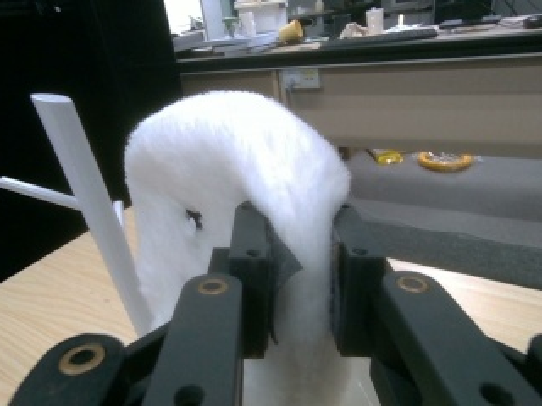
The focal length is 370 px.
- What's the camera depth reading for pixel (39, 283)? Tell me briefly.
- Roughly 49.1cm.
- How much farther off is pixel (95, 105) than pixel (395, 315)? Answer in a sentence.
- It's 124.4cm deeper.
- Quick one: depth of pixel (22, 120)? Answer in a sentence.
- Pixel (22, 120) sits about 110.7cm away.
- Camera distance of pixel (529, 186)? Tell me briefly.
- Looks like 182.3cm.
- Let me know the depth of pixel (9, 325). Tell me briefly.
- Depth: 42.2cm.
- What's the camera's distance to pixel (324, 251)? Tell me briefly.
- Around 9.1cm.
